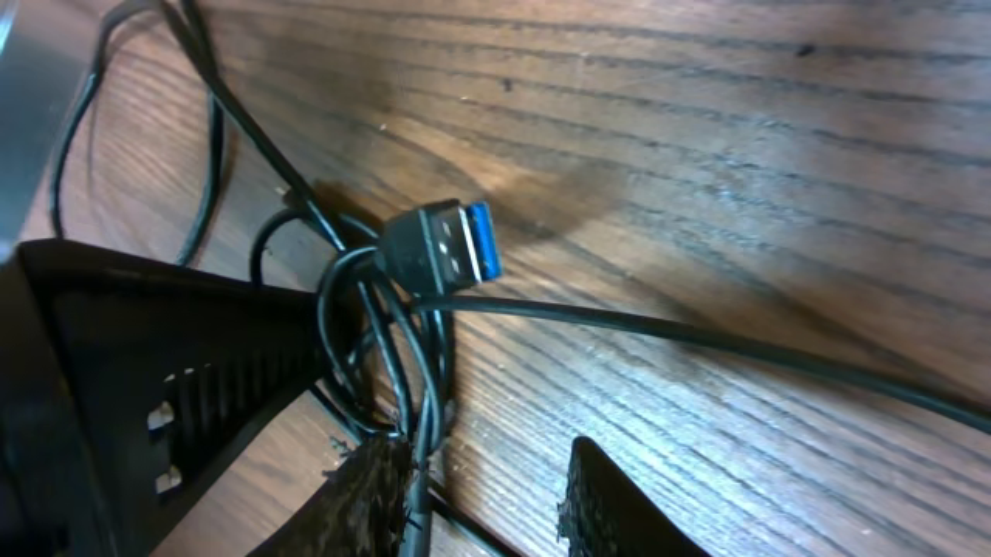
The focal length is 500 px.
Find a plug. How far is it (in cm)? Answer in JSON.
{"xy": [438, 252], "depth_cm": 10.2}
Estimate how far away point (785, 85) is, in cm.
8.8
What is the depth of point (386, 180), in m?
0.146
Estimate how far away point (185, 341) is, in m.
0.118
